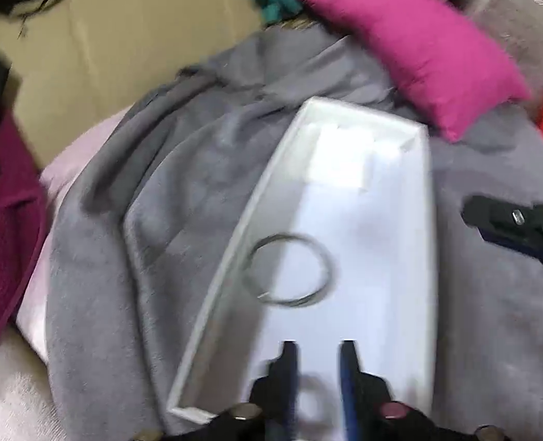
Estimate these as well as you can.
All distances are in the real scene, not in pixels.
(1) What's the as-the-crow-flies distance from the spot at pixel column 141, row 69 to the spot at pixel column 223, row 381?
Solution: approx 37.8 cm
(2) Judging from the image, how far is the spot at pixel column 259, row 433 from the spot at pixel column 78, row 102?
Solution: About 38.3 cm, straight-line.
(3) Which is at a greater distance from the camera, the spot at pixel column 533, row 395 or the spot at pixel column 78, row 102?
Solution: I think the spot at pixel column 78, row 102.
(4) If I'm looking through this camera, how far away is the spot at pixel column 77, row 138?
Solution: Close to 31.5 cm.
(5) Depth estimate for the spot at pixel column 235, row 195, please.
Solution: Roughly 28.6 cm.
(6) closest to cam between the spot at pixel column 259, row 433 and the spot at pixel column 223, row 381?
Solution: The spot at pixel column 259, row 433, it seems.
